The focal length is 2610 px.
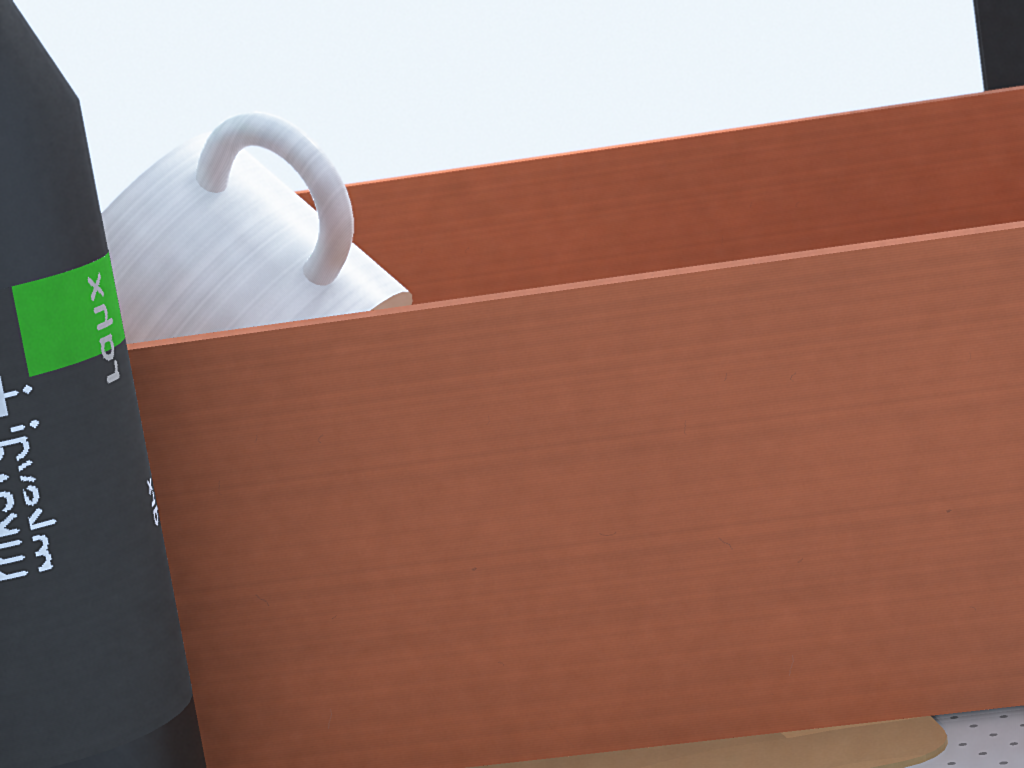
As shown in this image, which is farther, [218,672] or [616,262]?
[616,262]

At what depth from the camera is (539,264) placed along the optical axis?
938 millimetres

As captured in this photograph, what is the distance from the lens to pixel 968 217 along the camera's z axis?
917 mm

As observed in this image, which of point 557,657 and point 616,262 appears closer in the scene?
point 557,657

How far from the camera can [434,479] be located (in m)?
0.66

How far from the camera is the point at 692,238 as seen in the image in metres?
0.93

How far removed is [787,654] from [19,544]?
0.20m

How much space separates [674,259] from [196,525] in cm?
31.1

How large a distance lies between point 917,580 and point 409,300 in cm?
21.1

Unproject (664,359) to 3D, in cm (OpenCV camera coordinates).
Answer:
(3.8, -0.6, 64.3)

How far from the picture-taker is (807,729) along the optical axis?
0.66 meters

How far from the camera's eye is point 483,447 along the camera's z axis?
25.71 inches

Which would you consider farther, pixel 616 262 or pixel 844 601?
pixel 616 262

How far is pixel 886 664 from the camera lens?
65.4 centimetres

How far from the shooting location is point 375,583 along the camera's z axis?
0.66 meters

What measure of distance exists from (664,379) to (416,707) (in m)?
0.11

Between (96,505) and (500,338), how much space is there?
112mm

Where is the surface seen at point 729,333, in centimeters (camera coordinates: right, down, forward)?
(5.3, -1.2, 64.0)

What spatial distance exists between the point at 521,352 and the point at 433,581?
64 mm

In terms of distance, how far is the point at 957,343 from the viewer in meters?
0.63

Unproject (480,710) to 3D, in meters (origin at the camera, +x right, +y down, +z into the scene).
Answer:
(-0.008, 0.084, 0.668)
